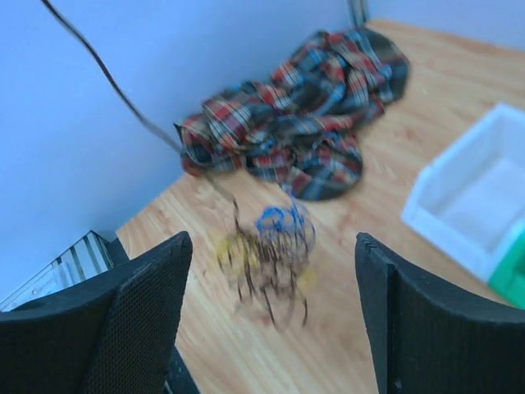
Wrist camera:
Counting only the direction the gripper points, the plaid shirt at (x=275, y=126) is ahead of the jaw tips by 36.4 cm.
